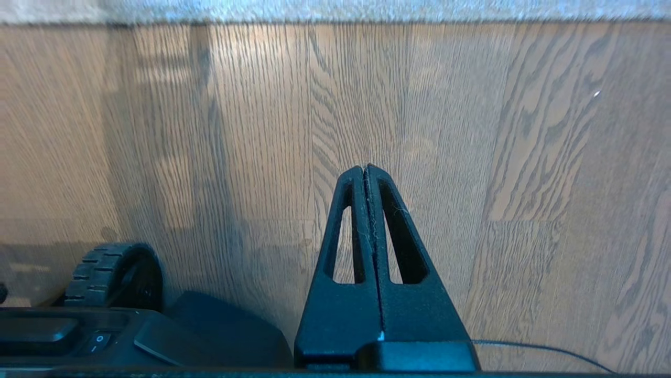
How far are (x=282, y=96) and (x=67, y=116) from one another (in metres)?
0.299

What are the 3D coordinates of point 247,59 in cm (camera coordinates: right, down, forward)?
(-11.2, -16.7, 42.6)

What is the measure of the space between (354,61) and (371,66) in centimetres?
2.3

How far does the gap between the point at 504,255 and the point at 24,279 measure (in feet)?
2.578

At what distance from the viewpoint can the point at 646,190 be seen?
47.7 centimetres

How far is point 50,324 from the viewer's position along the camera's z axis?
1.112ft

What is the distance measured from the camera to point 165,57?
428 millimetres

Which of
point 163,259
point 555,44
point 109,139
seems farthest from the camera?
point 163,259

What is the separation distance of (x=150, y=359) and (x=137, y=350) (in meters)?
0.015

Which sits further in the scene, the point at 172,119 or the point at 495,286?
the point at 495,286

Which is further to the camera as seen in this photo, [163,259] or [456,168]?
[163,259]

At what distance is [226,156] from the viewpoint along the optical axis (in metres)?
0.477

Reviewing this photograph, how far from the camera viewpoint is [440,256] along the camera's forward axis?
0.520m

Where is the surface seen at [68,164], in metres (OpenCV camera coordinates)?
(-0.388, -0.040, 0.488)

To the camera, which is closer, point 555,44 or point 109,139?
point 555,44

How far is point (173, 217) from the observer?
51.6 centimetres

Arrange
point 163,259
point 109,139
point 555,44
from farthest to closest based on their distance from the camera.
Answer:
point 163,259 > point 109,139 > point 555,44

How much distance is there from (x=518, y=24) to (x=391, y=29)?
0.150 m

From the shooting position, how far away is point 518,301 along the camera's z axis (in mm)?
546

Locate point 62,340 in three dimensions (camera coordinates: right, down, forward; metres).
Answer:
(-0.264, 0.144, 0.326)

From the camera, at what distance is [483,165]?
1.525ft

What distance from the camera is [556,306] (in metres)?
0.550

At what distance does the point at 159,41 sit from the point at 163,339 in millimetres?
351
